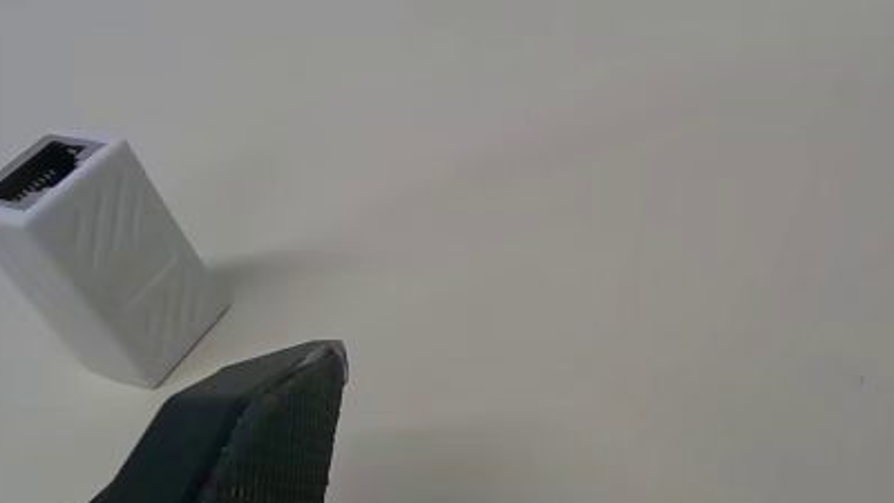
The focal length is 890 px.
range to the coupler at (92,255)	12.4 centimeters
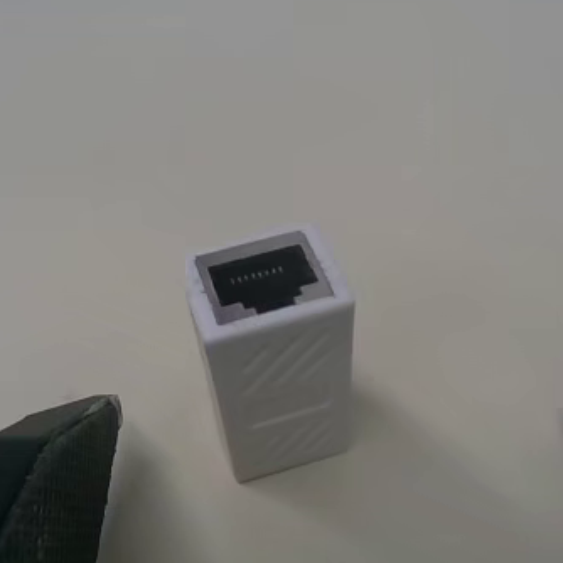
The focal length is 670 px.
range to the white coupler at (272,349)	8.8 centimeters
